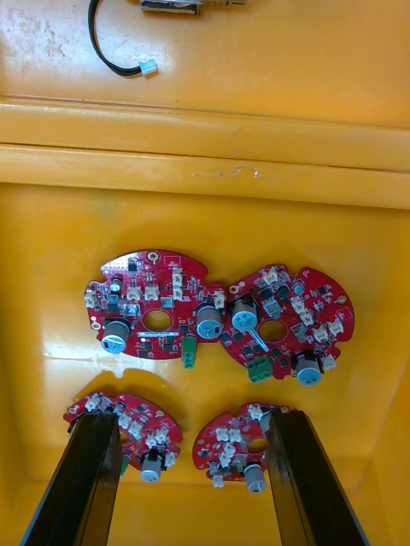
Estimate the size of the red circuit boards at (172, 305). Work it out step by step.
Real size ≈ 9.0 cm
Edges: (84, 297), (223, 311)
Apparent size = √((223 - 84)² + (311 - 297)²) = 140 px
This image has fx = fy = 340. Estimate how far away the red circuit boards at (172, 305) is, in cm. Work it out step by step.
Depth = focal length · real size / apparent size = 340 · 9.0 / 140 = 21.9 cm
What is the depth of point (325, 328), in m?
0.229
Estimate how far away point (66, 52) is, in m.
0.175
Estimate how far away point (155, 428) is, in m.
0.254
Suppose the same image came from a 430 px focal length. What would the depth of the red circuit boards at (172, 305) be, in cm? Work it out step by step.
Depth = focal length · real size / apparent size = 430 · 9.0 / 140 = 27.6 cm
